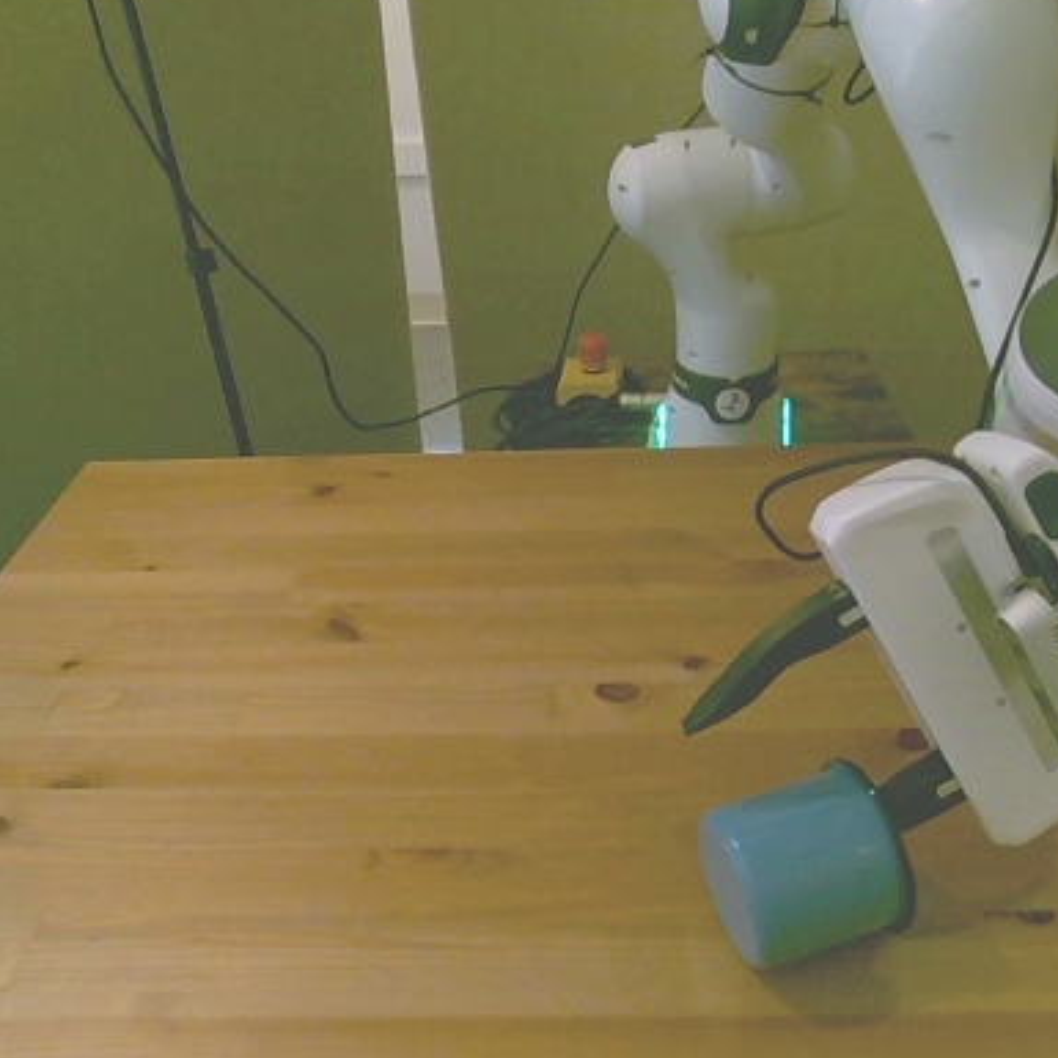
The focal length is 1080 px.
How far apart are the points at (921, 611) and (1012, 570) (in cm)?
4.4
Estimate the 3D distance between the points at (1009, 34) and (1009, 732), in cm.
38.1
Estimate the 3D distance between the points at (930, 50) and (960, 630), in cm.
33.9
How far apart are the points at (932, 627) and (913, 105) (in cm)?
32.7
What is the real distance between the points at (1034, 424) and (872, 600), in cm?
13.8
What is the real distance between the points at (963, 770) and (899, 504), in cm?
14.2
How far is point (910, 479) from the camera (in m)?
0.48
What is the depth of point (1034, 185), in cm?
65.3
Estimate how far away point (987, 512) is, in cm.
48.1
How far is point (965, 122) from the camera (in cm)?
62.6
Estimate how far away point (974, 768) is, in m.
0.52
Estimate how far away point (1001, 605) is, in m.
0.50
